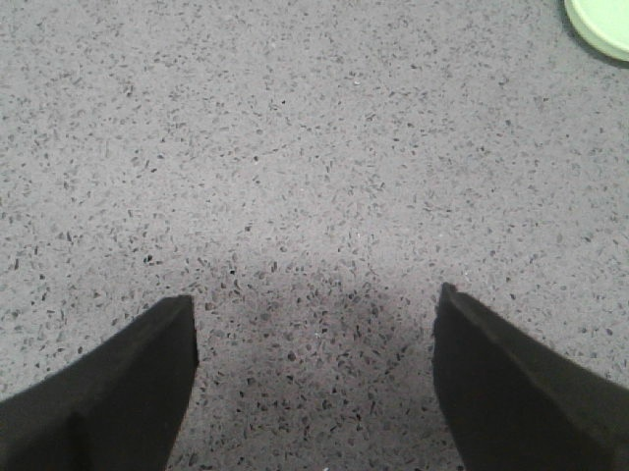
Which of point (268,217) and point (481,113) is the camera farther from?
point (481,113)
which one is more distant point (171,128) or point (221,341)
point (171,128)
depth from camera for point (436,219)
about 211 mm
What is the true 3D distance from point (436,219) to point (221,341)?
about 104 mm
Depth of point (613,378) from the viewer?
about 194 mm
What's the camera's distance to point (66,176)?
about 201 mm
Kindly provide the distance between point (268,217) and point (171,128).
about 60 mm
